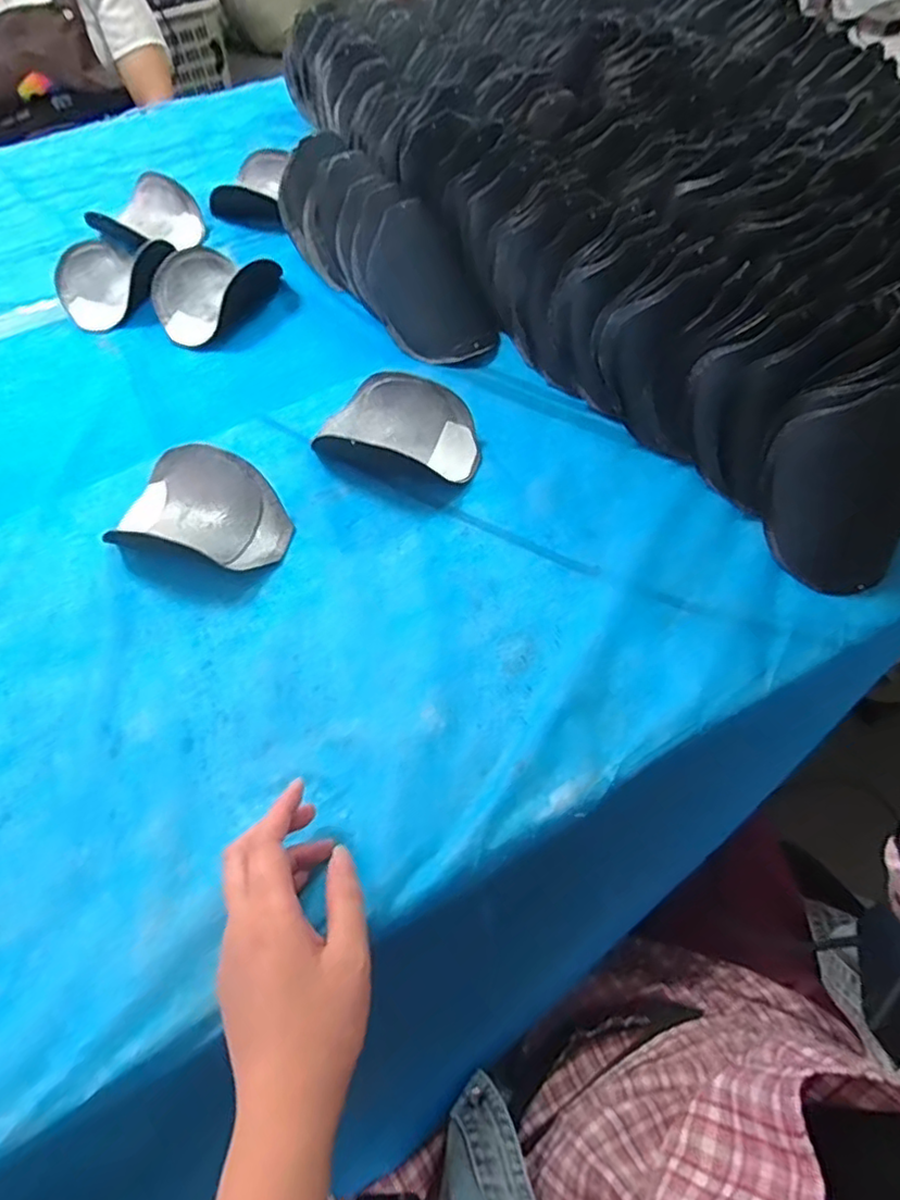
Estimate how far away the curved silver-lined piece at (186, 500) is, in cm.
49.4
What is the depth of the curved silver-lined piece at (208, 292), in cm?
66.2
